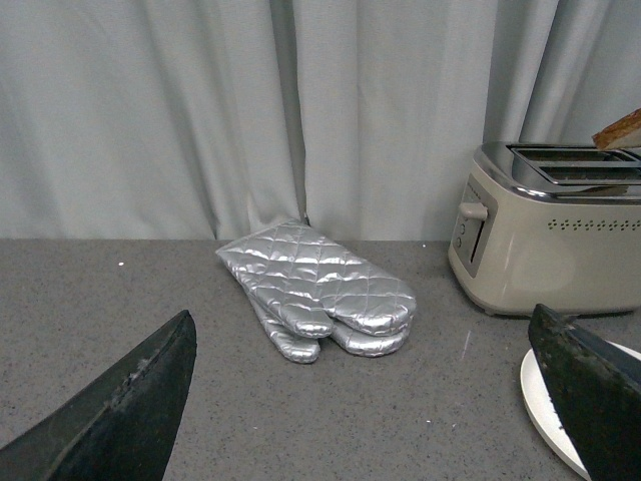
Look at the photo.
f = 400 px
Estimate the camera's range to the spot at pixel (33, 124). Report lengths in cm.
About 56.0cm.
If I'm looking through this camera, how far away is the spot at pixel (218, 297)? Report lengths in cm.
54.7cm or so.
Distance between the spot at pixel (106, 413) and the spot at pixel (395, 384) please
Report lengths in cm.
40.4cm or so.
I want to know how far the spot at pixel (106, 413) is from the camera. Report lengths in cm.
Somewhere near 6.4cm.
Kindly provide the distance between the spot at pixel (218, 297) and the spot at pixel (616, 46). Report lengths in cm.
roughly 63.9cm
